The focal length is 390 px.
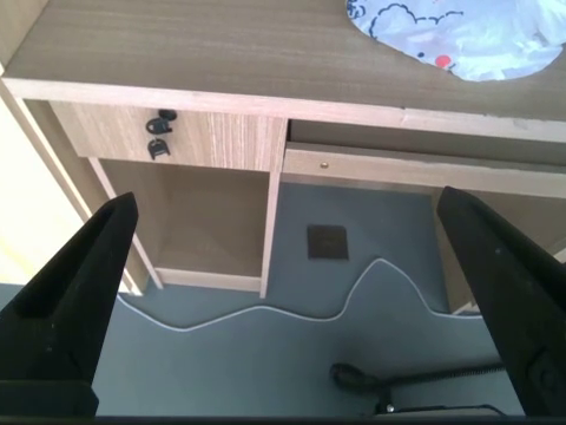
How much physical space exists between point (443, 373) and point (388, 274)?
0.936ft

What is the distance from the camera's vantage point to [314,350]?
1.02 metres

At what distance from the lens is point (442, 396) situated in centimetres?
99.9

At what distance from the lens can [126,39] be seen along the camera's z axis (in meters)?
0.47

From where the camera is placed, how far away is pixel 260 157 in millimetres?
544

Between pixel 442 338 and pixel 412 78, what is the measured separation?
0.82m

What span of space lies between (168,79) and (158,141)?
0.270 feet

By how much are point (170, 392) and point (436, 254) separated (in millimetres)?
840

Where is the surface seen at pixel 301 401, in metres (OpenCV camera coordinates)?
(0.045, 0.469, 0.954)

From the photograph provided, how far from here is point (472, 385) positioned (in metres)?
1.02

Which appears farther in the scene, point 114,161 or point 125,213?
point 114,161

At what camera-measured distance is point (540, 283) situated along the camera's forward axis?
3.62 inches

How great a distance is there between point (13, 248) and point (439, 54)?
836 mm

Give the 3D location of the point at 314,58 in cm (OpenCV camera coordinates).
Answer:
(3.7, -18.5, 47.7)

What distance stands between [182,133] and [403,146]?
11.72 inches

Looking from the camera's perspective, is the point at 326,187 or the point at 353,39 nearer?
the point at 353,39

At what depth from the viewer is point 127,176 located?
0.71 m

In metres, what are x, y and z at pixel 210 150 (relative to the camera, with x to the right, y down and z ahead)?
(-0.100, -0.084, 0.530)

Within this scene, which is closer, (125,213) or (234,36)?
(125,213)

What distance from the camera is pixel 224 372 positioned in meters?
0.97

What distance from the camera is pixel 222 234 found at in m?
1.02

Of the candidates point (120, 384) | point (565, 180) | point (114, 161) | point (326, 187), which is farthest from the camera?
point (326, 187)

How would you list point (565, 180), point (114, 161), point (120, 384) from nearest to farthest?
point (565, 180) < point (114, 161) < point (120, 384)
